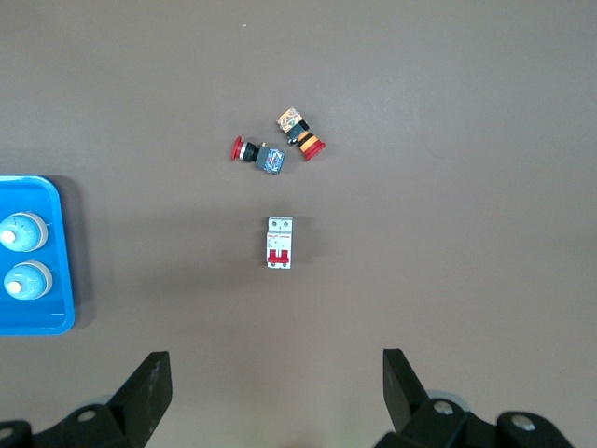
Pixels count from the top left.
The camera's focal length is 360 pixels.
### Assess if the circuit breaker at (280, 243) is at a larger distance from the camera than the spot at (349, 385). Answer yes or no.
no

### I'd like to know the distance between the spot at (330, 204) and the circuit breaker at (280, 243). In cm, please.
11.1 cm

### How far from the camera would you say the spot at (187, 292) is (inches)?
24.0 in

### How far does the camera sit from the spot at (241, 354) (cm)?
63.2 cm

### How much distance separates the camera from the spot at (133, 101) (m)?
0.551 m

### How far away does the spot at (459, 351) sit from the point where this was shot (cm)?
63.1 cm

